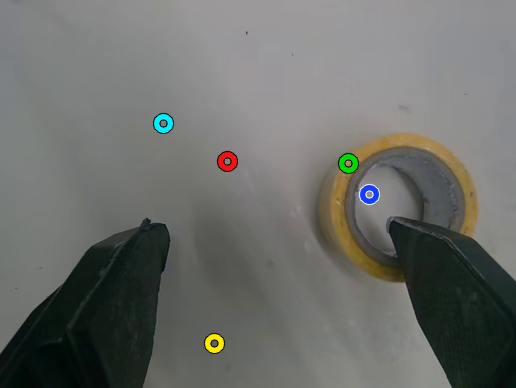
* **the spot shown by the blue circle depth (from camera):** 4.3 inches
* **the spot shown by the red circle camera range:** 4.2 inches
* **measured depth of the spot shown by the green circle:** 3.7 inches
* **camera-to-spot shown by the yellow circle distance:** 4.1 inches
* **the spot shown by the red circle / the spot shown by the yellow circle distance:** 2.4 inches
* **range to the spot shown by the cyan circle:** 4.2 inches
